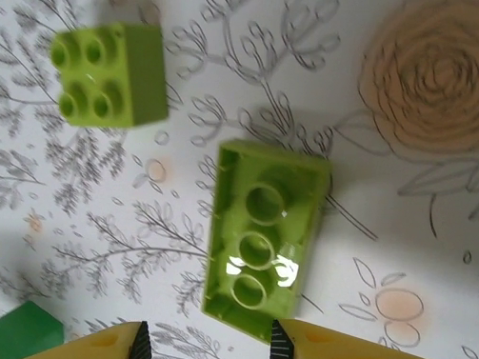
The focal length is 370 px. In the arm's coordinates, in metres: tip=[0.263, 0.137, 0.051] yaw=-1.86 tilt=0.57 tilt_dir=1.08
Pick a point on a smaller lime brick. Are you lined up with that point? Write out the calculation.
Smaller lime brick: pixel (109, 72)
Where the gripper would land: (266, 274)
Error right in the picture ≈ -0.049 m
Error up in the picture ≈ 0.064 m
Picture right, in the arm's axes = (cos(yaw), sin(yaw)) = (cos(-1.86), sin(-1.86)) = (-0.285, -0.958)
Picture up, in the arm's axes = (-sin(yaw), cos(yaw)) = (0.958, -0.285)
Move = error right · picture right + error up · picture up = -0.049 · (-0.285, -0.958) + 0.064 · (0.958, -0.285) = (0.075, 0.029) m
Target = tip + move = (0.263, 0.137) + (0.075, 0.029) = (0.338, 0.166) m
Distance to move = √(0.075² + 0.029²) = 0.080 m
Lined up (within 0.02 m)? 0.080 ≥ 0.02, so no
